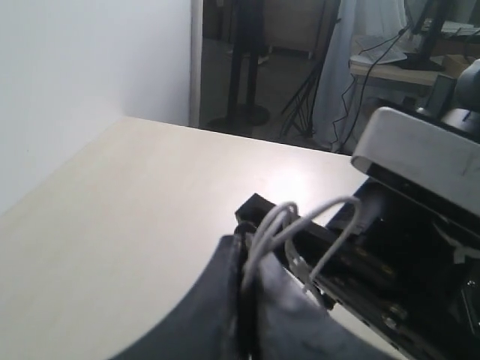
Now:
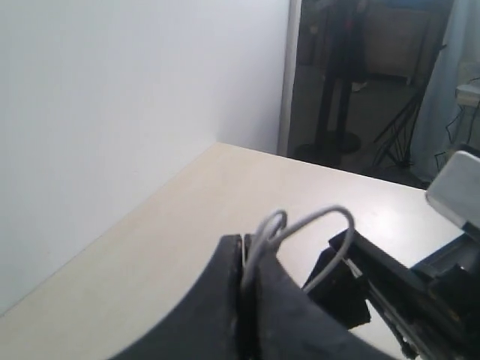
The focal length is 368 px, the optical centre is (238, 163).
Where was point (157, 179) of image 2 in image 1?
[56, 159]
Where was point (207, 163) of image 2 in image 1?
[114, 138]
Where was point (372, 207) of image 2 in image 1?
[280, 171]
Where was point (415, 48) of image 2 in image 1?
[314, 23]
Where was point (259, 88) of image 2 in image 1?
[165, 60]
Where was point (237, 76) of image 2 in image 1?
[140, 45]
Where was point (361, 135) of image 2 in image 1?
[269, 107]
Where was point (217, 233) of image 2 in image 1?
[130, 209]
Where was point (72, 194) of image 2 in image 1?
out of view
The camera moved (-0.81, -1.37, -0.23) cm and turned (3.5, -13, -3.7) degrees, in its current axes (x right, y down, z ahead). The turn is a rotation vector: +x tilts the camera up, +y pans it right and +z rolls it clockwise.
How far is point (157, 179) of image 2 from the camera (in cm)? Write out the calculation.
Match in image 1: (56, 159)
Lens distortion: small
Corrected for the turn = (56, 159) rotated by (-3.5, 13, 3.7) degrees = (151, 173)
Shift in x = 151 - 157 = -6 px, too small to triangulate
Estimated depth ≈ 80.2 cm
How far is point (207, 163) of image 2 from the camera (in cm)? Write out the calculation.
Match in image 1: (114, 138)
Lens distortion: small
Corrected for the turn = (114, 138) rotated by (-3.5, 13, 3.7) degrees = (203, 156)
Shift in y = 156 - 163 = -7 px, too small to triangulate
Estimated depth ≈ 92.6 cm
